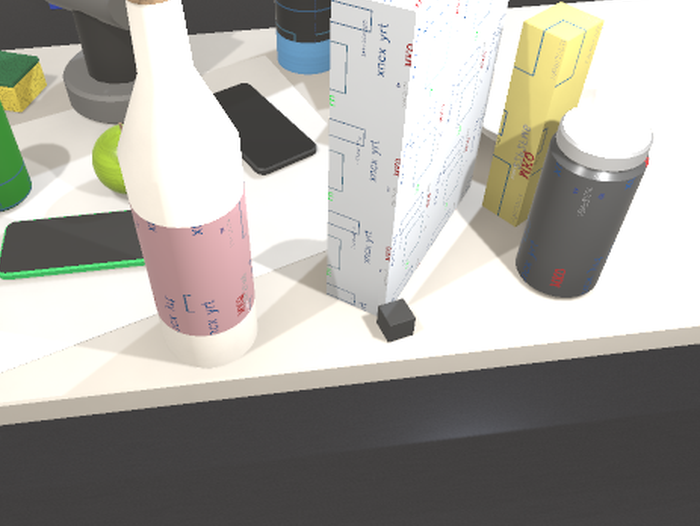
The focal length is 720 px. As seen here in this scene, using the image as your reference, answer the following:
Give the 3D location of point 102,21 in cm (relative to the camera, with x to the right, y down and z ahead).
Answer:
(-24.8, -24.0, 70.5)

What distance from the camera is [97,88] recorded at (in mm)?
749

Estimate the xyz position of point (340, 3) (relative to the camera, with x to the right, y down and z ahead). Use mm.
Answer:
(-6, -149, 417)

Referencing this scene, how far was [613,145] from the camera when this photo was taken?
51.2cm

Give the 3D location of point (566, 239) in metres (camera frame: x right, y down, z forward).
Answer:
(0.163, -0.017, 0.562)

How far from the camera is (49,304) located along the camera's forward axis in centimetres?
58.8

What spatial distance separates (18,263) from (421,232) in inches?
13.70

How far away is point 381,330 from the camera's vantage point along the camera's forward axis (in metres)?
0.58

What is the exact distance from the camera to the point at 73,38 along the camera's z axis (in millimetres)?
2284

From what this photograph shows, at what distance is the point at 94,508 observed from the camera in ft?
3.95

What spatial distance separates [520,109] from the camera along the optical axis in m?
0.60

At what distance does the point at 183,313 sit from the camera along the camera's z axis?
50.3 centimetres

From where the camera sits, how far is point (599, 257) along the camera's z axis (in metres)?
0.58
